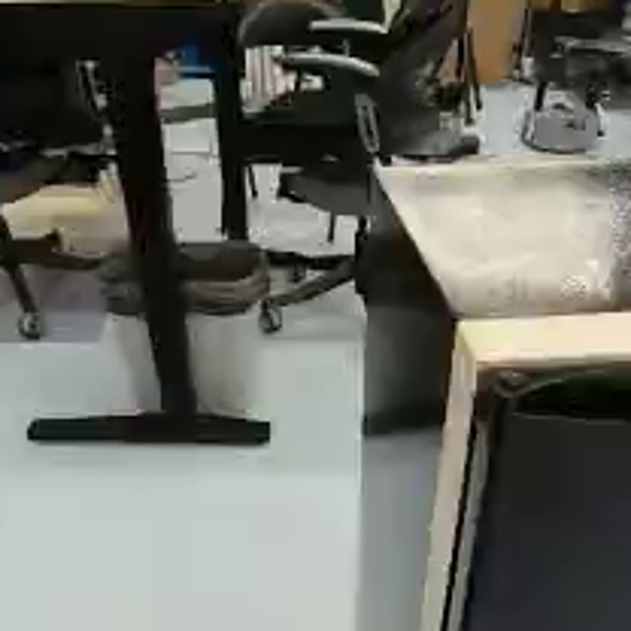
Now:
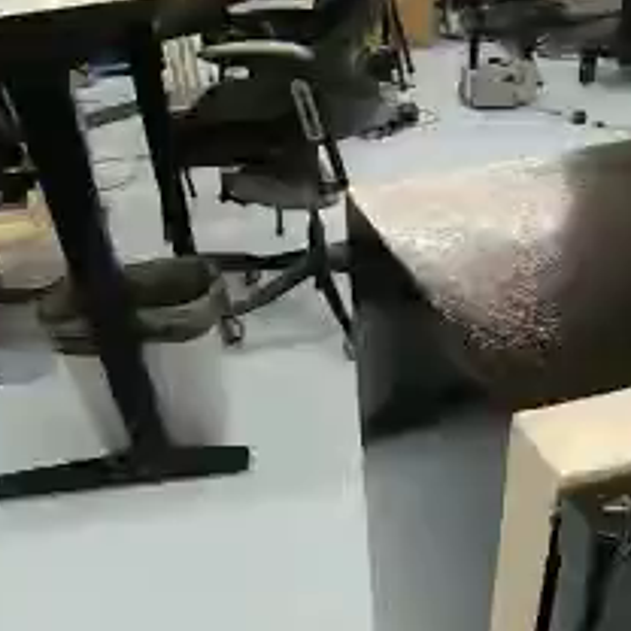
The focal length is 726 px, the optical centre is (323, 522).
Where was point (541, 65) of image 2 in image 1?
[603, 115]
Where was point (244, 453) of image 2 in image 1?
[265, 428]
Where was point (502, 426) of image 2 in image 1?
[452, 336]
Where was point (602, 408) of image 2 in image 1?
[536, 323]
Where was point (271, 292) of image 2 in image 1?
[312, 290]
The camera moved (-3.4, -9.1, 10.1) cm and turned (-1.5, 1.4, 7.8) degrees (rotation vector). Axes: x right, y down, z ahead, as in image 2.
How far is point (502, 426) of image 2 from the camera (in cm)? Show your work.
Same point in image 1: (452, 336)
Lens distortion: small
Corrected for the turn = (452, 336) rotated by (1.5, -1.4, -7.8) degrees = (407, 302)
Shift in y = 302 - 426 = -124 px
Pixels from centre = 302 - 522 = -220 px
Depth = (focal length * move down - pixels from centre * move ahead) / shift = (726 * (-9.1) - (-220) * 10.1) / (-124) = (-6606.6 - (-2222)) / (-124) = -4384.6 / (-124) = 35.4 cm
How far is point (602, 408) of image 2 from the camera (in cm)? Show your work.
Same point in image 1: (536, 323)
Lens distortion: small
Corrected for the turn = (536, 323) rotated by (1.5, -1.4, -7.8) degrees = (488, 278)
Shift in y = 278 - 408 = -130 px
Pixels from centre = 278 - 522 = -244 px
Depth = (focal length * move down - pixels from centre * move ahead) / shift = (726 * (-9.1) - (-244) * 10.1) / (-130) = (-6606.6 - (-2464.4)) / (-130) = -4142.2 / (-130) = 31.9 cm
